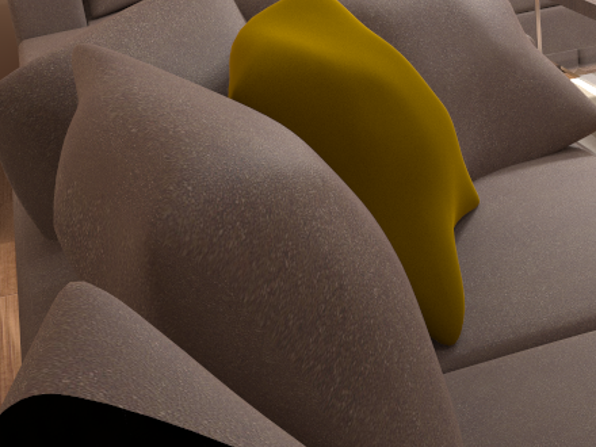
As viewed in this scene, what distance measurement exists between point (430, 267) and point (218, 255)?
0.78 m

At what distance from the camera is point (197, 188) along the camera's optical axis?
124 cm

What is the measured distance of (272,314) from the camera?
4.21 feet

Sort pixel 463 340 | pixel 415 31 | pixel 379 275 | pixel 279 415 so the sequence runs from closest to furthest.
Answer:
pixel 279 415 < pixel 379 275 < pixel 463 340 < pixel 415 31

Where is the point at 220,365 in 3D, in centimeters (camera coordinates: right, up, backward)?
(-8, -15, -126)

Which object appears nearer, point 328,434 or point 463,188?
point 328,434

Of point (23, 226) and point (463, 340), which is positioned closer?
point (463, 340)

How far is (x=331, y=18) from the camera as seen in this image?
2197 millimetres

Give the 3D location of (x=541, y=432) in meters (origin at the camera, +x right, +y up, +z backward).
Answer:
(0.34, -0.29, -1.65)

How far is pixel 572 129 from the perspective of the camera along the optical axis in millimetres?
2681

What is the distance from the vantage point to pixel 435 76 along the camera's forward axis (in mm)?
2531

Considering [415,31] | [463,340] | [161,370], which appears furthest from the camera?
[415,31]

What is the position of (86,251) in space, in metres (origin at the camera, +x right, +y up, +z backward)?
(-0.24, -0.03, -1.39)

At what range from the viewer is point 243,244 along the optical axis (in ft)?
4.10

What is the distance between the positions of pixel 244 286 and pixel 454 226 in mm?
1022

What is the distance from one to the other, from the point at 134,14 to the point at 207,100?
742 mm

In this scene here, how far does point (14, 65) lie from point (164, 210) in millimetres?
5049

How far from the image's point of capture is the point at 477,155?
253 centimetres

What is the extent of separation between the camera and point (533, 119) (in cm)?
264

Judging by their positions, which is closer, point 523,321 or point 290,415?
point 290,415

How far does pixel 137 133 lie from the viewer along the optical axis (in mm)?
1367

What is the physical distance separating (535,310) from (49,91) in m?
0.88

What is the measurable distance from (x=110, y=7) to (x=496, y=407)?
10.7 ft
